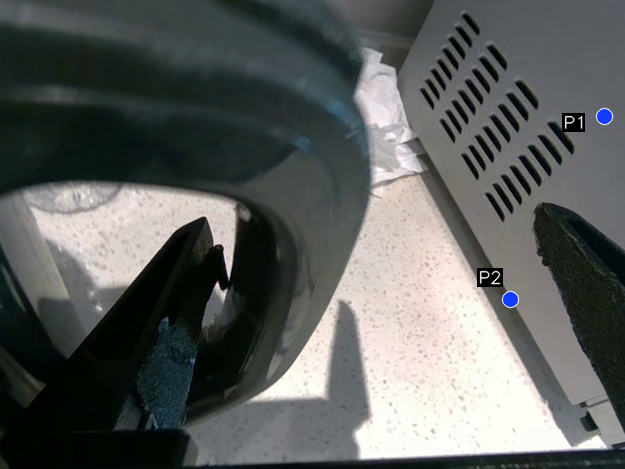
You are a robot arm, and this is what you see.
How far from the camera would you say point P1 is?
about 8.3 inches
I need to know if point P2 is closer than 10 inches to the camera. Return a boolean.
false
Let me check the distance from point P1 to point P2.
about 6.2 inches
